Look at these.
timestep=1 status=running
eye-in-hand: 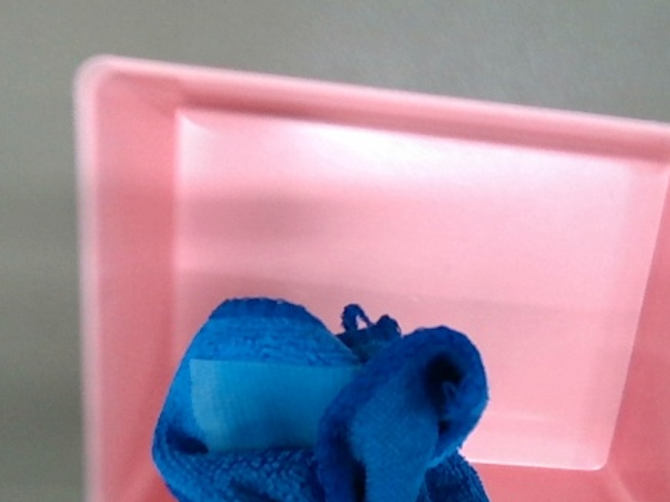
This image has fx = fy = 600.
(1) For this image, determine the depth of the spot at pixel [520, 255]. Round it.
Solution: Approx. 36cm.
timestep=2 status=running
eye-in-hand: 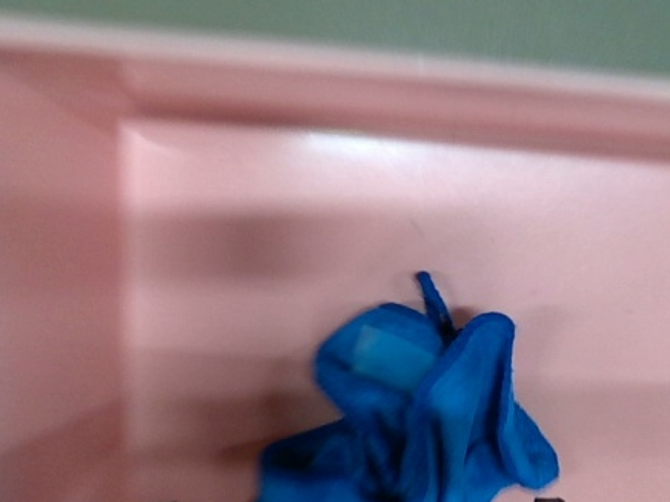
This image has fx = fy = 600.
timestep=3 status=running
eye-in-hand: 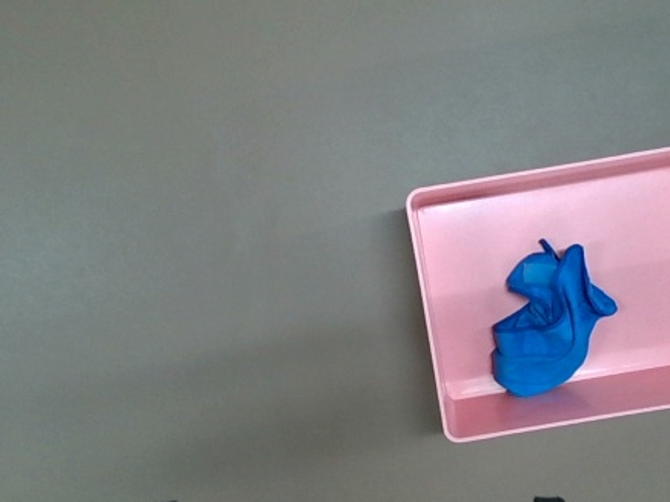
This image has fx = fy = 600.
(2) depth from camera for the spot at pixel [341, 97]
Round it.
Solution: Approx. 63cm.
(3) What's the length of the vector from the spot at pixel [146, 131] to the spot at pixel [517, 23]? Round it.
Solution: Approx. 40cm.
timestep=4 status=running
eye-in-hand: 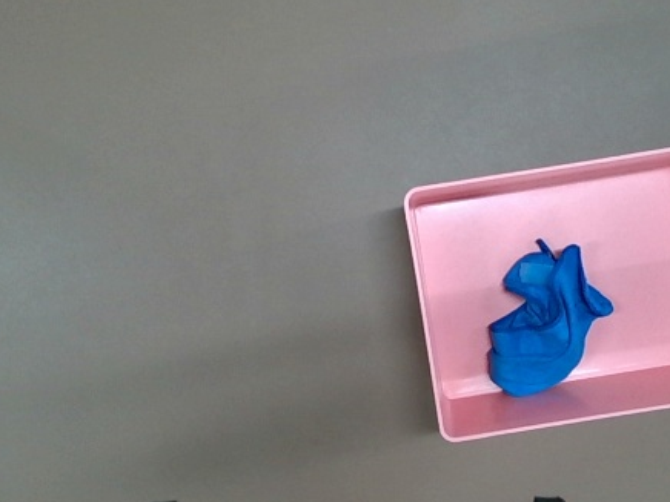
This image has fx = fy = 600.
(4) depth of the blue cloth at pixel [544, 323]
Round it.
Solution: Approx. 59cm.
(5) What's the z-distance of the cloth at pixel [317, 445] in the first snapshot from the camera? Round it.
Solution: Approx. 13cm.
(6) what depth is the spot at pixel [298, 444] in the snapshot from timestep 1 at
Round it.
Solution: Approx. 15cm.
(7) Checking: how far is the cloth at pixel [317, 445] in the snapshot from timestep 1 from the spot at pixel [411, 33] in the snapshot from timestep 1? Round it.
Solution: Approx. 27cm.
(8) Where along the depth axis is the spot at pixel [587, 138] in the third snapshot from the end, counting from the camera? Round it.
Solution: Approx. 23cm.
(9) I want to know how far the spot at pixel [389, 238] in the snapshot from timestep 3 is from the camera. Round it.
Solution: Approx. 64cm.
